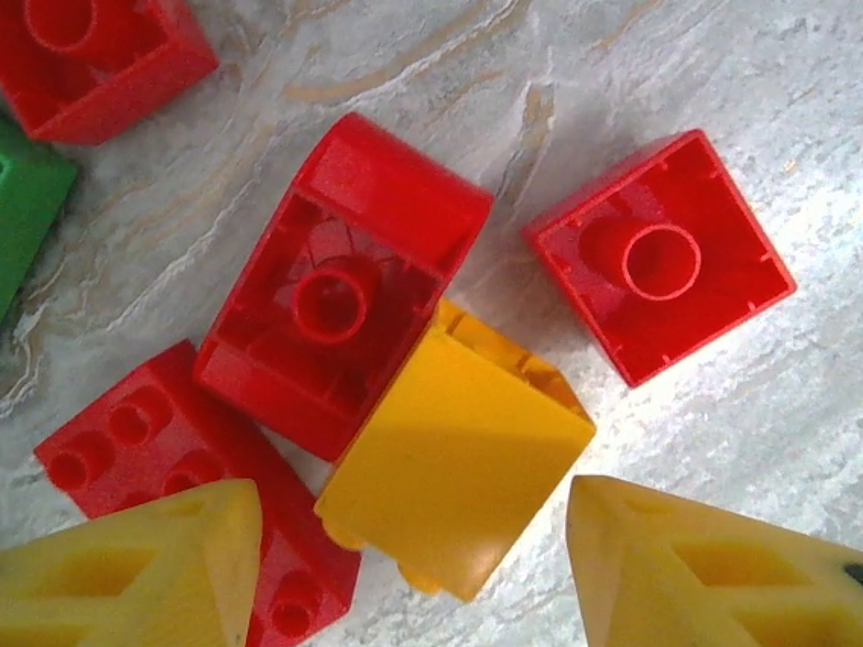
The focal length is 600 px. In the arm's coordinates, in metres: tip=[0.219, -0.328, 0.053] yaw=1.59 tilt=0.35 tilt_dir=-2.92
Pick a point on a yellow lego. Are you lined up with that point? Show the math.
Yellow lego: at (477, 430)
Where the gripper would land: (413, 496)
Offset right in the picture: about 0.010 m
Offset up in the picture: about 0.011 m
Picture right, in the arm's axes = (cos(yaw), sin(yaw)) = (cos(1.59), sin(1.59)) = (-0.019, 1.000)
Picture up, in the arm's axes = (-sin(yaw), cos(yaw)) = (-1.000, -0.019)
Move = offset right * picture right + offset up * picture up = 0.010 * (-0.019, 1.000) + 0.011 * (-1.000, -0.019) = (-0.011, 0.010) m
New position = tip + move = (0.219, -0.328) + (-0.011, 0.010) = (0.208, -0.318) m
Length of the move = sqrt((-0.011)^2 + 0.010^2) = 0.015 m
Lined up (within 0.02 m)? 0.015 < 0.02, so yes
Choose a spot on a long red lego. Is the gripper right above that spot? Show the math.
Long red lego: at (82, 28)
Where the gripper would land: (413, 496)
Offset right in the picture: about -0.058 m
Offset up in the picture: about 0.079 m
Picture right, in the arm's axes = (cos(yaw), sin(yaw)) = (cos(1.59), sin(1.59)) = (-0.019, 1.000)
Picture up, in the arm's axes = (-sin(yaw), cos(yaw)) = (-1.000, -0.019)
Move = offset right * picture right + offset up * picture up = -0.058 * (-0.019, 1.000) + 0.079 * (-1.000, -0.019) = (-0.078, -0.060) m
New position = tip + move = (0.219, -0.328) + (-0.078, -0.060) = (0.141, -0.388) m
Length of the move = sqrt((-0.078)^2 + (-0.060)^2) = 0.098 m
Lined up (within 0.02 m)? 0.098 >= 0.02, so no
